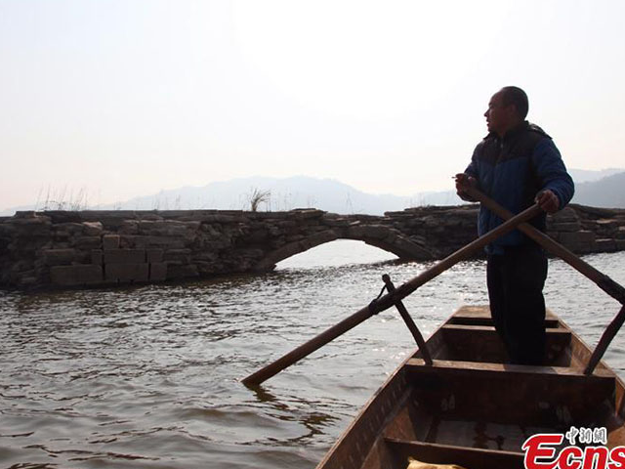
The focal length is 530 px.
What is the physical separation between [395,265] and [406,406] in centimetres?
1902

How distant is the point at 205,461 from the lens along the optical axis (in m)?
3.62

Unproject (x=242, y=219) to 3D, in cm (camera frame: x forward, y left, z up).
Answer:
(1782, 237, 51)

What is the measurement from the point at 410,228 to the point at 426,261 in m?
1.67

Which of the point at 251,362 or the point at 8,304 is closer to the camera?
the point at 251,362

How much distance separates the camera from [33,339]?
801 centimetres

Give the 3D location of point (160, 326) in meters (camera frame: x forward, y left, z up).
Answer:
(8.89, 2.57, -1.56)

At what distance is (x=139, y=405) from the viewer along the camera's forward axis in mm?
4883

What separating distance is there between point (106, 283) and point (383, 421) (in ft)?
42.8

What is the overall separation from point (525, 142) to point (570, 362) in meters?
1.87

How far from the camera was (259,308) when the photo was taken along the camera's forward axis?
35.7ft

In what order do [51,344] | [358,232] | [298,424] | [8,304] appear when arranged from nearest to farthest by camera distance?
[298,424] < [51,344] < [8,304] < [358,232]

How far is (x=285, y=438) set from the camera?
399cm

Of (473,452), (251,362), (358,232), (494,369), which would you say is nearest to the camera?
(473,452)

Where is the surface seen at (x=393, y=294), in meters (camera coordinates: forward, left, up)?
(4.00, -0.60, -0.45)

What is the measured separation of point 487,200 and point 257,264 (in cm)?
1488

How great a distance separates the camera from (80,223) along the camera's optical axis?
48.5 ft

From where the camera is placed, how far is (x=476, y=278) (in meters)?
17.0

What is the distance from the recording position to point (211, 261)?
55.4 feet

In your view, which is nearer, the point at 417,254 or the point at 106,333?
the point at 106,333

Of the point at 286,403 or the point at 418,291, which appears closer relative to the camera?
the point at 286,403

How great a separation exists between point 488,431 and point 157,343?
17.6 ft

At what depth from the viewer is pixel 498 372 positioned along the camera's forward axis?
11.4 ft
